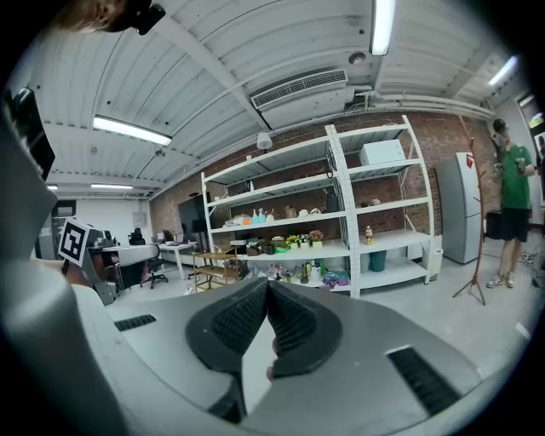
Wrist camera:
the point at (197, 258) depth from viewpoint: 299.0 cm
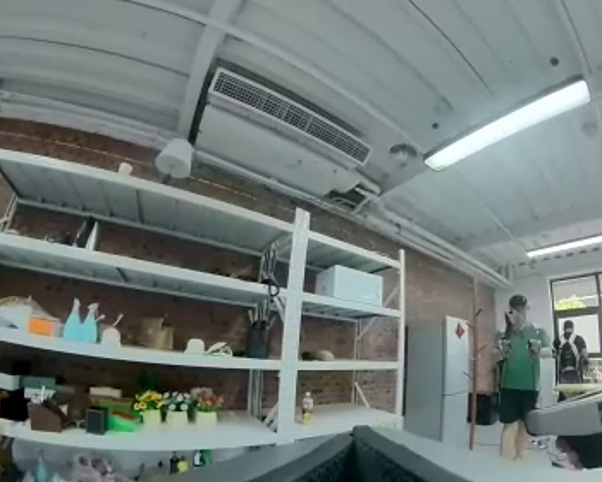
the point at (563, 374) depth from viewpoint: 232.0 cm
